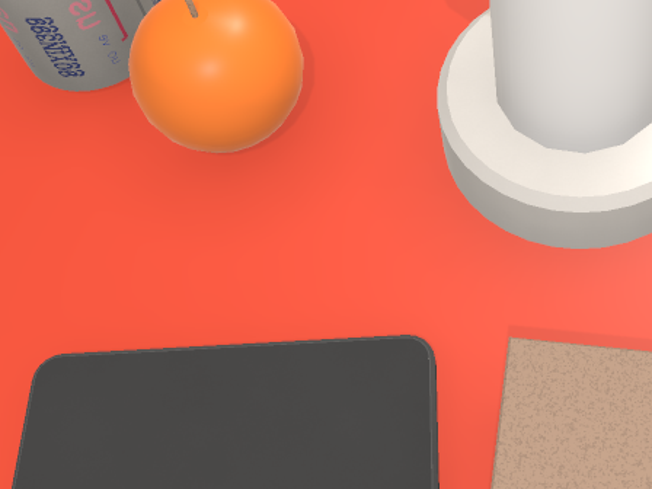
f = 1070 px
Question: What's the depth to the phone seen at (229, 448)? Answer in a sentence.
Answer: The phone seen at (229, 448) sits 37.5 cm from the camera.

Question: Pick the nearer of pixel (543, 173) and pixel (577, 29). Answer in a sentence.
Answer: In this photo, of pixel (543, 173) and pixel (577, 29), the one closer to the camera is pixel (577, 29).

Question: Give the depth of pixel (510, 211) relative to the camera. Answer in a sentence.
Answer: Pixel (510, 211) lies at roughly 38.6 cm from the camera.

Question: What's the z-distance of pixel (351, 483) from the camera? Answer in a sentence.
Answer: From the lens, pixel (351, 483) is about 36.1 cm away.

Question: Camera distance of pixel (478, 77)? Answer in a sentence.
Answer: The depth at pixel (478, 77) is 39.9 cm.

